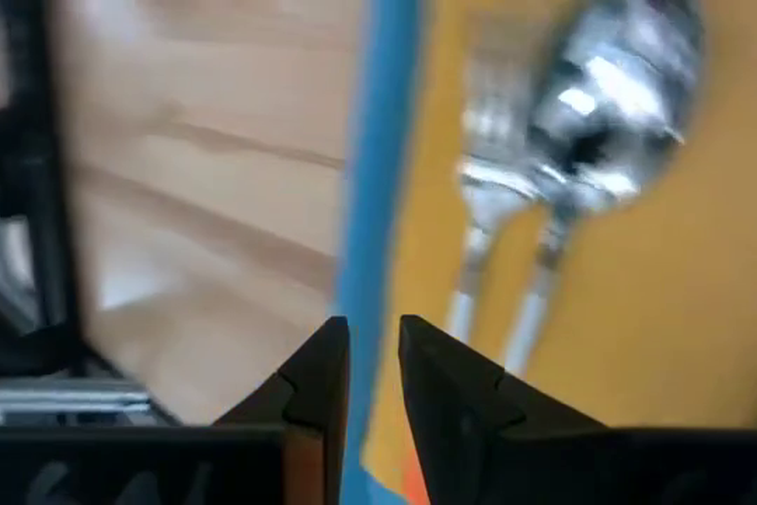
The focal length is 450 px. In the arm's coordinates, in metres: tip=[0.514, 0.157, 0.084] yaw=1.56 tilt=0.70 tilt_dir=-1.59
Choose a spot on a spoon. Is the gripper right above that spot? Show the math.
Spoon: at (623, 65)
Spot straight below the gripper: (482, 258)
Error right in the image: about 0.030 m
Error up in the image: about 0.061 m
Image right, in the arm's axes = (cos(yaw), sin(yaw)) = (cos(1.56), sin(1.56)) = (0.011, 1.000)
Image up, in the arm's axes = (-sin(yaw), cos(yaw)) = (-1.000, 0.011)
Move = error right * image right + error up * image up = 0.030 * (0.011, 1.000) + 0.061 * (-1.000, 0.011) = (-0.061, 0.031) m
New position = tip + move = (0.514, 0.157) + (-0.061, 0.031) = (0.453, 0.188) m
Distance to move = sqrt((-0.061)^2 + 0.031^2) = 0.068 m
Lined up (within 0.02 m)? 0.068 >= 0.02, so no
